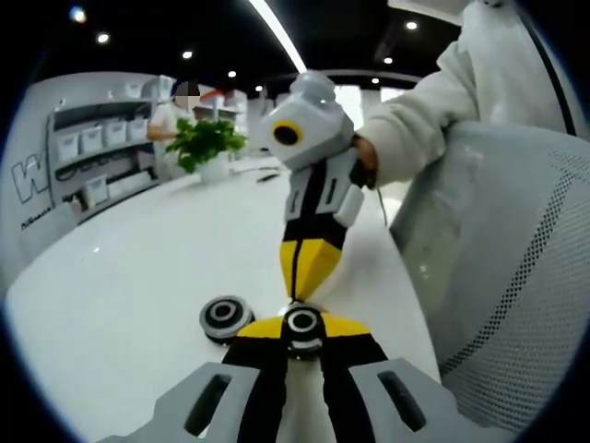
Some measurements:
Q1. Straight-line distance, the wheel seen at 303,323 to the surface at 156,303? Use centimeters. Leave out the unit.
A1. 15.9

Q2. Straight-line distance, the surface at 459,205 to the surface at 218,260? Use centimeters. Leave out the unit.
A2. 30.6

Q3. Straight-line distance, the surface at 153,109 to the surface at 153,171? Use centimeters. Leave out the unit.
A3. 91.5

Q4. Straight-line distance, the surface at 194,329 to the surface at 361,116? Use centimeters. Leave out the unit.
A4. 551.3

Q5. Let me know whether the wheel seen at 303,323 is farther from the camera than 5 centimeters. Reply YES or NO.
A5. YES

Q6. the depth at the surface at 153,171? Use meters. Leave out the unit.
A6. 2.147

